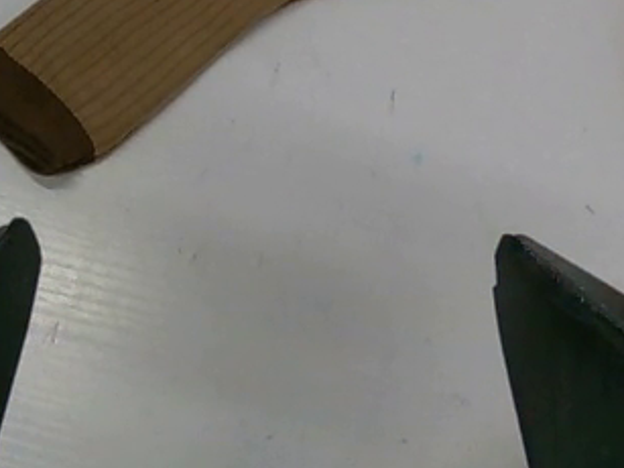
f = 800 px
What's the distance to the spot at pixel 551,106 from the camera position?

0.449 meters

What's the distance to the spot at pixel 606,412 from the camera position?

0.099 meters

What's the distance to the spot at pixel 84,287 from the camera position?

0.357 meters

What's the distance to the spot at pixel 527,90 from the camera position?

0.447 meters

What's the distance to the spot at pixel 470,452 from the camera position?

0.393 meters

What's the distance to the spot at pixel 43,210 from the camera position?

0.358 meters

